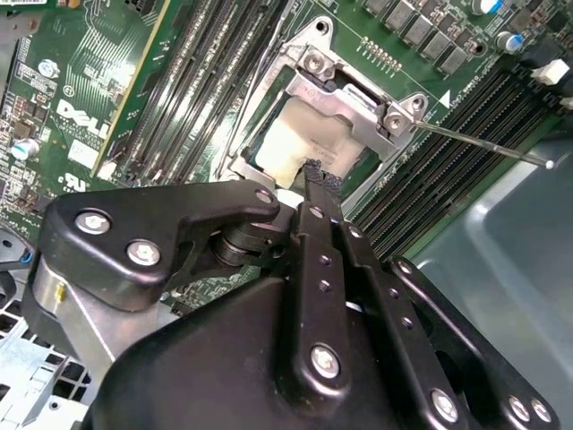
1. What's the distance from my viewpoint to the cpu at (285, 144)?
168 mm
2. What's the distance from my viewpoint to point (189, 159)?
179 mm
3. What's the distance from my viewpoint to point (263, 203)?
109 mm
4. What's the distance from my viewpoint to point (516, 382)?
88 mm
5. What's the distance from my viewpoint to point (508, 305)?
148 mm
